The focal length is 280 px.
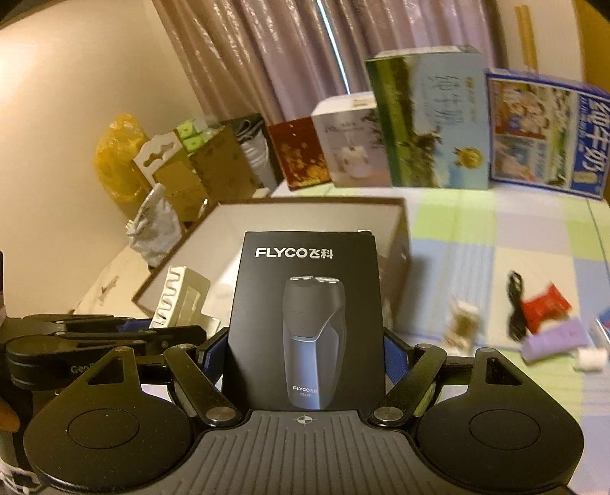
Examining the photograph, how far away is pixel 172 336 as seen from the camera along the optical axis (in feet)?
0.56

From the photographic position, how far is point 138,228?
1.00m

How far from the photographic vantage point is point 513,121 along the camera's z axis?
0.37 meters

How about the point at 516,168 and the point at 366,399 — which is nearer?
the point at 366,399

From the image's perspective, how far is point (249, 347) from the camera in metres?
0.12

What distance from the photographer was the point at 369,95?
1.583 ft

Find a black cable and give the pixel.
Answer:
(515, 305)

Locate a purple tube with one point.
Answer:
(553, 339)

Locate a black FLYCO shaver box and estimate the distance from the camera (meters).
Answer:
(307, 324), 0.124 meters

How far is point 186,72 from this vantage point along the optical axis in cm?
142.4

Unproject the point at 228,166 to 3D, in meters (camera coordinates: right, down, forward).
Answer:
(-0.358, -0.441, 1.238)

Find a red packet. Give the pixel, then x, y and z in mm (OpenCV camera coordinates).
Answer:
[545, 308], at (299, 59, 255)

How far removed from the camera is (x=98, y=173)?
1.18m

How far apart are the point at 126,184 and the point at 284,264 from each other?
1.52 meters

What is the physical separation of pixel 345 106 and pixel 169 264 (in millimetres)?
429

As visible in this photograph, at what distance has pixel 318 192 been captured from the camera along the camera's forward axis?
63.4cm

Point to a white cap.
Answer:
[591,358]

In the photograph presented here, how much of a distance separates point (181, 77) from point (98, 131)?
0.69 meters

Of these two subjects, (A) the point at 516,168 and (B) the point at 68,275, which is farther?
(B) the point at 68,275

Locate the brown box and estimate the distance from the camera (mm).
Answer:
(397, 229), 307 mm

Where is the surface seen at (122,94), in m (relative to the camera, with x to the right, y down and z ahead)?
(-1.066, -0.977, 1.188)

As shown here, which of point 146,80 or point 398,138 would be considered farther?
point 146,80

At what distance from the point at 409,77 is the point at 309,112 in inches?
46.50
